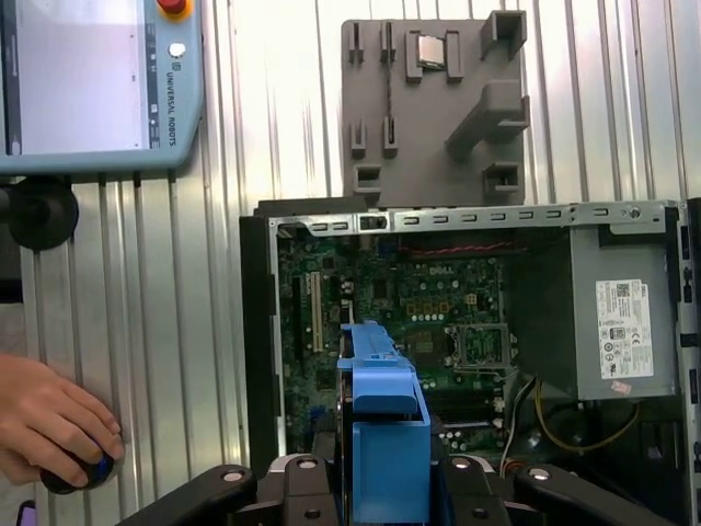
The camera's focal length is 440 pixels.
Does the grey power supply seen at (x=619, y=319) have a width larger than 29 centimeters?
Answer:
no
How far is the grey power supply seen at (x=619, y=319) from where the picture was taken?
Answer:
~34.3 centimeters
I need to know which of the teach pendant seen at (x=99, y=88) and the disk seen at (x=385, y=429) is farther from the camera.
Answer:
the teach pendant
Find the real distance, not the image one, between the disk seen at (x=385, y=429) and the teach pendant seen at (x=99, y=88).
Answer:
~50.7 centimeters
